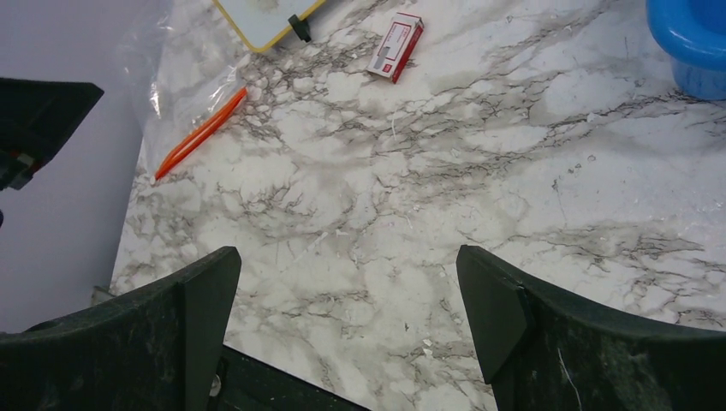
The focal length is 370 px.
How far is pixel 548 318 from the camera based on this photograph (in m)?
0.079

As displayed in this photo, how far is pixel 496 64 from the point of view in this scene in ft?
1.213

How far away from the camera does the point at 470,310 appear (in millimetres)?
134

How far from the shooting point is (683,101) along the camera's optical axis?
288 mm

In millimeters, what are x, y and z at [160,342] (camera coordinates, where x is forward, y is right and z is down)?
(90, -50, 33)

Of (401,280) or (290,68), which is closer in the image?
(401,280)

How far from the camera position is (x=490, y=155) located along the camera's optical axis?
1.176 ft

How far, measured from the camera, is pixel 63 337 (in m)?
0.063

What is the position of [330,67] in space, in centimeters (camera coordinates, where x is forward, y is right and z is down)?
(48.1, -4.5, -18.3)

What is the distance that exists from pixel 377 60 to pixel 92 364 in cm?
41.5

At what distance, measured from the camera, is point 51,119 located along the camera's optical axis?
28.8 cm

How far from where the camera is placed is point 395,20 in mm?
423

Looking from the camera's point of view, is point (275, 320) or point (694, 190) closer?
point (694, 190)

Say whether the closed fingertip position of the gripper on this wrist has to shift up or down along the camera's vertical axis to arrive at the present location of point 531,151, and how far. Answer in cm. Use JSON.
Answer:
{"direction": "up", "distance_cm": 7.0}

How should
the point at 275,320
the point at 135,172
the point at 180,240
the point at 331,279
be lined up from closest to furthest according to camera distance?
the point at 331,279, the point at 275,320, the point at 180,240, the point at 135,172

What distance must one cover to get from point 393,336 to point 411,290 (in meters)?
0.051

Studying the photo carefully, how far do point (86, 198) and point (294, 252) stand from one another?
46.5 cm

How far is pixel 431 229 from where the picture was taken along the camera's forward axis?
0.377m

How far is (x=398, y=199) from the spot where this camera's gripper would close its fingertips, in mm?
257

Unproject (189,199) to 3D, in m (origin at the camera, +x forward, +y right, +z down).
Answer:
(0.590, -0.281, -0.013)

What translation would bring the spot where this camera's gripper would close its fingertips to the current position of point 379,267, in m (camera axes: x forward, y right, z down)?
(0.251, 0.022, 0.046)

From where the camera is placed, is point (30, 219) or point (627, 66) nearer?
point (627, 66)

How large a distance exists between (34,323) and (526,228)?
778mm

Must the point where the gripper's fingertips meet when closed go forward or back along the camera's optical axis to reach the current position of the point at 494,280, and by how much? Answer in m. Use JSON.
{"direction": "back", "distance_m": 0.040}

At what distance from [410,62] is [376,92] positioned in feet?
0.168

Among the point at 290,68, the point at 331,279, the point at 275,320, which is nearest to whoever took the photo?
the point at 331,279

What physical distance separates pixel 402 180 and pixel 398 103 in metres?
0.091
